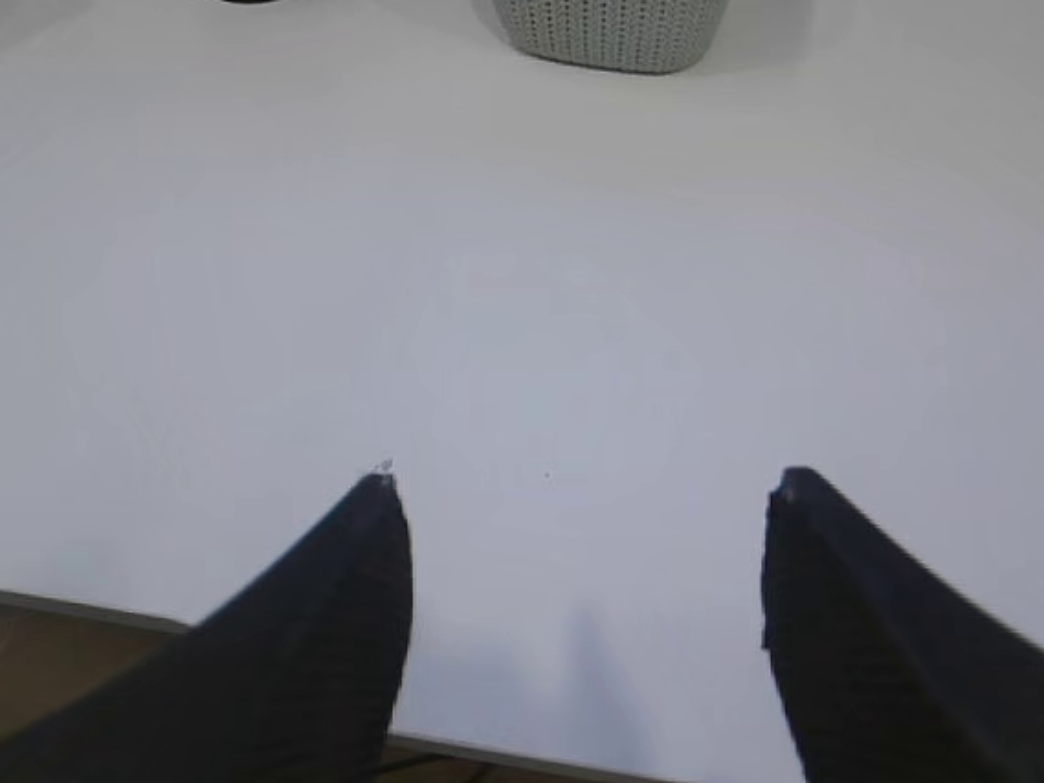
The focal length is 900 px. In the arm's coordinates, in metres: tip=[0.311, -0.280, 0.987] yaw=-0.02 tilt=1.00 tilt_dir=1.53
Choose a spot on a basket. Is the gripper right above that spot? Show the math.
Basket: pixel (643, 11)
Where the gripper would land: (552, 740)
Offset right in the picture ≈ 0.046 m
Offset up in the picture ≈ 0.358 m
Picture right, in the arm's axes = (cos(yaw), sin(yaw)) = (cos(-0.02), sin(-0.02)) = (1.000, -0.020)
Picture up, in the arm's axes = (-sin(yaw), cos(yaw)) = (0.020, 1.000)
Move = offset right × picture right + offset up × picture up = 0.046 × (1.000, -0.020) + 0.358 × (0.020, 1.000) = (0.053, 0.357) m
New position = tip + move = (0.311, -0.280) + (0.053, 0.357) = (0.364, 0.077) m
Distance to move = √(0.053² + 0.357²) = 0.361 m
Lined up (within 0.02 m)? 0.361 ≥ 0.02, so no
